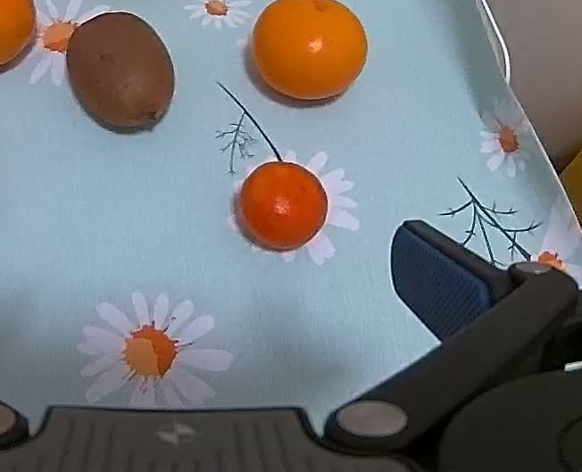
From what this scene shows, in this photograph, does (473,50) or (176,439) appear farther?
(473,50)

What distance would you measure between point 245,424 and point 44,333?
0.23m

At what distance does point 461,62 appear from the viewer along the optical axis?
36.0cm

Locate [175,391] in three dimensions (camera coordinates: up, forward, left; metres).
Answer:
(-0.066, 0.271, 0.045)

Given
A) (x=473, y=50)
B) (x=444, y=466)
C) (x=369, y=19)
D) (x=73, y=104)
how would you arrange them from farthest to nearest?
(x=369, y=19), (x=473, y=50), (x=73, y=104), (x=444, y=466)

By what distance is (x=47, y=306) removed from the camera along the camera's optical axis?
276 millimetres

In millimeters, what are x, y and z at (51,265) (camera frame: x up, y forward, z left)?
(-16, 284, 105)

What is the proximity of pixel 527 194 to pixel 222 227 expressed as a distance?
0.16 meters

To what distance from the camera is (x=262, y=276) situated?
299 millimetres

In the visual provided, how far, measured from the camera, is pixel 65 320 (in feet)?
0.90

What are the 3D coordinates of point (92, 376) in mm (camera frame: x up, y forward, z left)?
(-61, 267, 80)

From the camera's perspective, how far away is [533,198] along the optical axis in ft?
1.08

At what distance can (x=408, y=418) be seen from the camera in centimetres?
6.7

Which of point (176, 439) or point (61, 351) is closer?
point (176, 439)

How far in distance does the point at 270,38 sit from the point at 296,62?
0.060 ft

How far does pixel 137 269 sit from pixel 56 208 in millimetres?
49

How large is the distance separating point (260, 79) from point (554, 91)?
2.146 ft

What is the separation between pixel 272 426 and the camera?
0.06m

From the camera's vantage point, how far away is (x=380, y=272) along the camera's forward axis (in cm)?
30.8

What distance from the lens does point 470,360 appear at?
0.08 meters

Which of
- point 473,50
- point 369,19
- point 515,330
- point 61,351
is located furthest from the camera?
point 369,19

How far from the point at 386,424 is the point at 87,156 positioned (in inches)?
10.77
